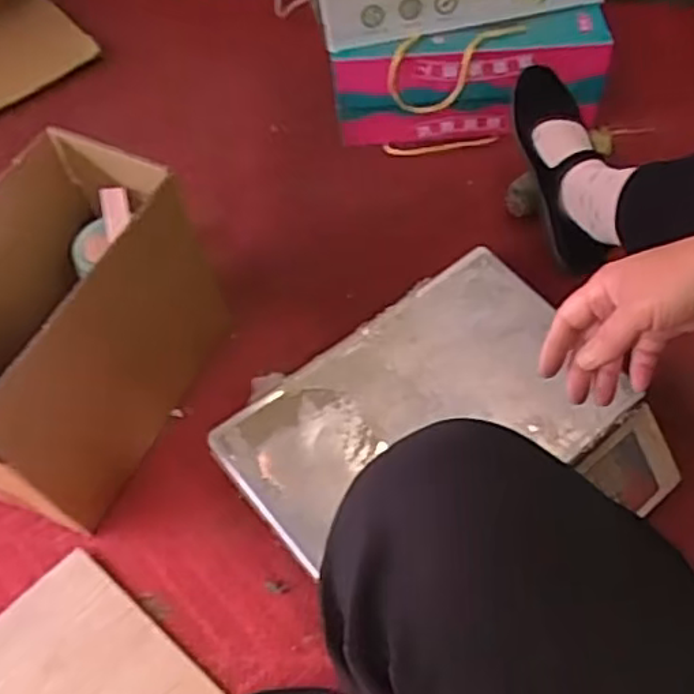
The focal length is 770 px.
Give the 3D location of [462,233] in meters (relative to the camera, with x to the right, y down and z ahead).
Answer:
(0.150, -0.143, 0.960)

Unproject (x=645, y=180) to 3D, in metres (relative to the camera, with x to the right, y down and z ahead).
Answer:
(0.296, -0.165, 0.721)

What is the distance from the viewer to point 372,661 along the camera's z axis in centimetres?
31.6

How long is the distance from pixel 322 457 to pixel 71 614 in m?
0.258

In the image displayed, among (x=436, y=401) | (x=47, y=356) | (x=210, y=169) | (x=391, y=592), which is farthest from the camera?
(x=210, y=169)

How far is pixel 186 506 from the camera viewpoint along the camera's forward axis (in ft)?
2.569

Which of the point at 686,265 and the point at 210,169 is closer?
the point at 686,265

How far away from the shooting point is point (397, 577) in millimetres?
316

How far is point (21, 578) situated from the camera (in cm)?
77.4

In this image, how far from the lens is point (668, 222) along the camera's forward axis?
0.754m

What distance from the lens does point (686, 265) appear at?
0.434m

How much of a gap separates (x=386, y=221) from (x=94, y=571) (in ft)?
1.660

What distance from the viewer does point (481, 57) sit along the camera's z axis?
0.898 m

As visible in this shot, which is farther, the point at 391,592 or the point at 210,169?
the point at 210,169

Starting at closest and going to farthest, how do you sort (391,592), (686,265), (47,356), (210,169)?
1. (391,592)
2. (686,265)
3. (47,356)
4. (210,169)

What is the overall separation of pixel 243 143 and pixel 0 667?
0.644m

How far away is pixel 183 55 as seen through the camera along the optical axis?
1.082m

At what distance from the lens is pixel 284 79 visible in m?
1.055

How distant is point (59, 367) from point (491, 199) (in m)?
0.549

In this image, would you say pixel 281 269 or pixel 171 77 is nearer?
pixel 281 269

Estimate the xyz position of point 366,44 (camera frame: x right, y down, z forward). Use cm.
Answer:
(2.7, -35.6, 91.0)

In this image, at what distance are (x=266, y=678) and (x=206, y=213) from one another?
50.7 cm

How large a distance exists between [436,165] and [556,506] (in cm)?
71.9
